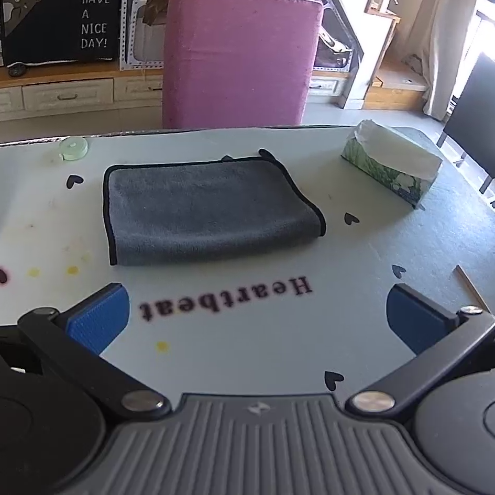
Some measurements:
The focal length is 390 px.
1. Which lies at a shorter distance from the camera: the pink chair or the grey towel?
The grey towel.
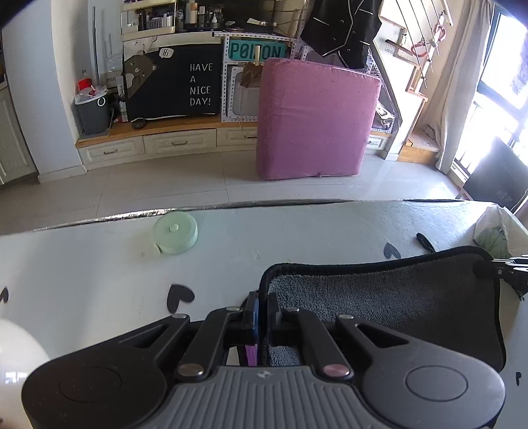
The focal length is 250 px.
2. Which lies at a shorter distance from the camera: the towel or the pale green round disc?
The towel.
